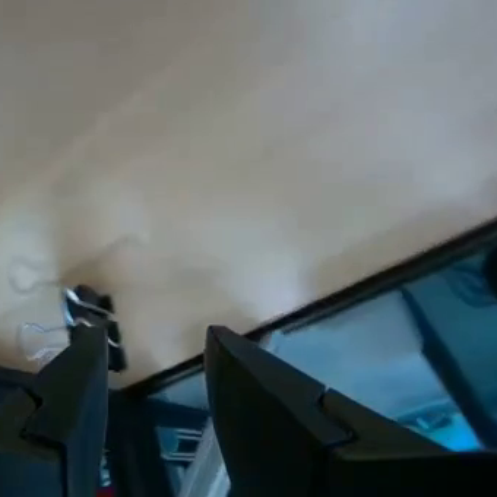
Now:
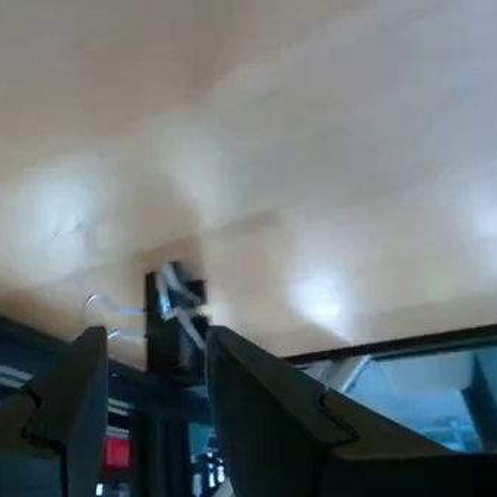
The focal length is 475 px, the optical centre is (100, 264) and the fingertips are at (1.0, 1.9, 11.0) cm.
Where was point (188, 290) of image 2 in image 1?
[95, 306]
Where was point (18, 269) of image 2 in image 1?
out of view
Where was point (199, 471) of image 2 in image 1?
[172, 467]
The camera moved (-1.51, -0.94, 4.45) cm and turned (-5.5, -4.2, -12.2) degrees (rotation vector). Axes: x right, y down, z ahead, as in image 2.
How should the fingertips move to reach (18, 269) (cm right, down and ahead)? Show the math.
Match in image 1: out of view, so can't triangulate
Depth by eye ≈ 15.1 cm
Right of the camera = (x - centre x) · depth / focal length = (18 - 100) · 15.1 / 475 = -2.6 cm
Down from the camera = (y - centre y) · depth / focal length = (269 - 264) · 15.1 / 475 = 0.2 cm
From the fingertips = (right, down, depth) - fingertips = (-2.6, 0.2, 15.1) - (1.0, 1.9, 11.0) = (-3.6, -1.7, 4.1) cm
Would the fingertips close on that exact spot? no
